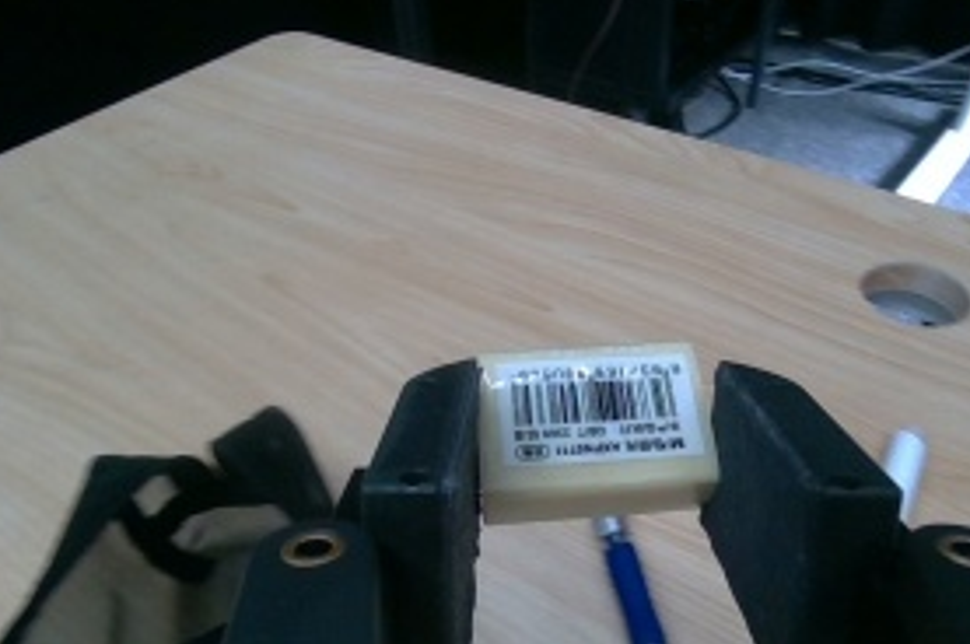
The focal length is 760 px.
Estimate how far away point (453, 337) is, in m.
0.358
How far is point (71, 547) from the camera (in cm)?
20.0
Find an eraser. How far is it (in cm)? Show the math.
Pixel: (590, 428)
Opposite edges: (591, 351), (602, 515)
Apparent size = √((602 - 591)² + (515 - 351)²) = 164 px
Real size ≈ 2.0 cm
Distance from the camera = focal length · real size / apparent size = 760 · 2.0 / 164 = 9.3 cm
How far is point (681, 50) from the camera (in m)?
1.628
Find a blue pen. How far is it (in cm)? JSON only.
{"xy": [639, 607], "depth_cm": 24.4}
